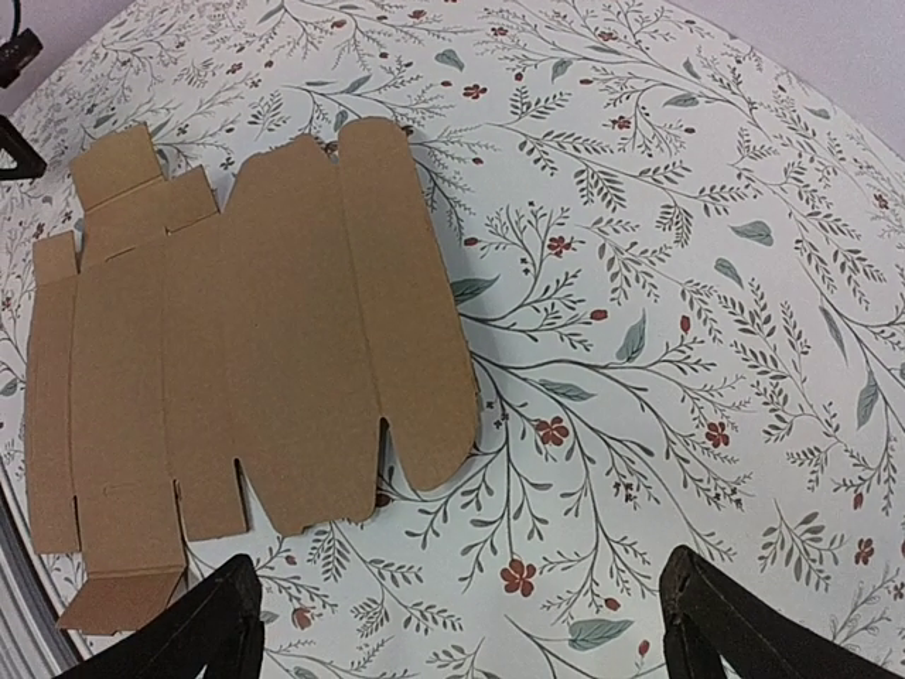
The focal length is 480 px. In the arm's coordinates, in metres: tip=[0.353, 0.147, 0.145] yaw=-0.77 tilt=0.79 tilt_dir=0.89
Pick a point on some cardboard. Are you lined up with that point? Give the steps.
Cardboard: pixel (252, 335)
Where the gripper would land if lowered straight down: (487, 541)
Offset right in the picture ~ -0.136 m
Offset up in the picture ~ 0.115 m
Picture right, in the arm's axes = (cos(yaw), sin(yaw)) = (cos(-0.77), sin(-0.77)) = (0.718, -0.696)
Picture up, in the arm's axes = (-sin(yaw), cos(yaw)) = (0.696, 0.718)
Move = offset right * picture right + offset up * picture up = -0.136 * (0.718, -0.696) + 0.115 * (0.696, 0.718) = (-0.018, 0.177) m
Target = tip + move = (0.353, 0.147) + (-0.018, 0.177) = (0.335, 0.324) m
Length of the move = sqrt((-0.018)**2 + 0.177**2) = 0.178 m
Lined up (within 0.02 m)? 0.178 >= 0.02, so no
